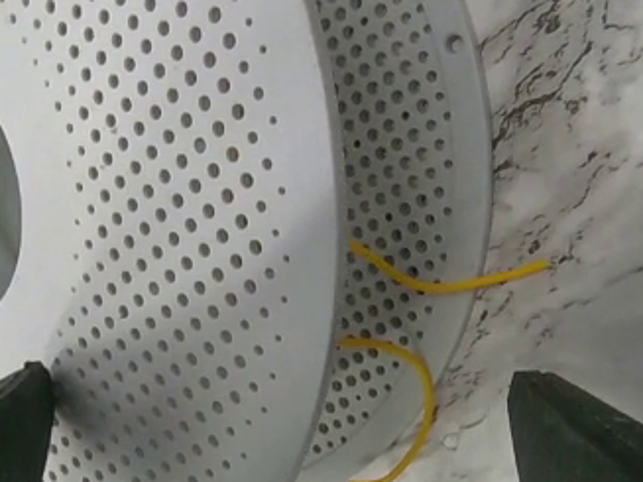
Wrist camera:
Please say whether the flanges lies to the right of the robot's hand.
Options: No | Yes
Yes
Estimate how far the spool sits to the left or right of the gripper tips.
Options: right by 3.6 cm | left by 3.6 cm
left by 3.6 cm
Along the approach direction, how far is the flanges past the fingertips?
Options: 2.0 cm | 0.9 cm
2.0 cm
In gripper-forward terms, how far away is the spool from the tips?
2.0 cm.
